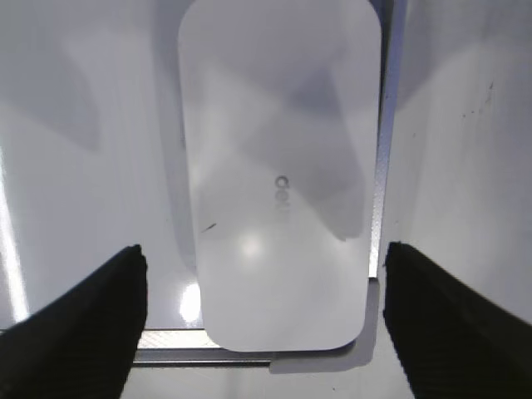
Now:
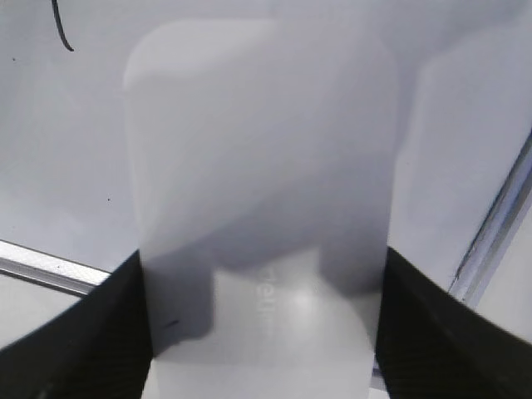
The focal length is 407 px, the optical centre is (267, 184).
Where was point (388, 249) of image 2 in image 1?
on the gripper
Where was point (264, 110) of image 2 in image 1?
out of view
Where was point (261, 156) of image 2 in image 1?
out of view
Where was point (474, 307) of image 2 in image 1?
[417, 235]
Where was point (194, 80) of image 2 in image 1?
out of view
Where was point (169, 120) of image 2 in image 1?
out of view
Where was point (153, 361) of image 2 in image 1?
on the gripper
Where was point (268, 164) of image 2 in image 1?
out of view
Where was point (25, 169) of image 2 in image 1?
out of view
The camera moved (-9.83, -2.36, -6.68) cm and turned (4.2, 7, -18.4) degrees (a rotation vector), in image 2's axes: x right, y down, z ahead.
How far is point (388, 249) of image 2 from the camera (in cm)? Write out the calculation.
Same point in image 1: it moves with the camera, so can't triangulate
Estimated depth ≈ 11.1 cm
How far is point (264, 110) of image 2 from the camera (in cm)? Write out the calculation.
Same point in image 1: out of view, so can't triangulate
Estimated depth ≈ 9.5 cm
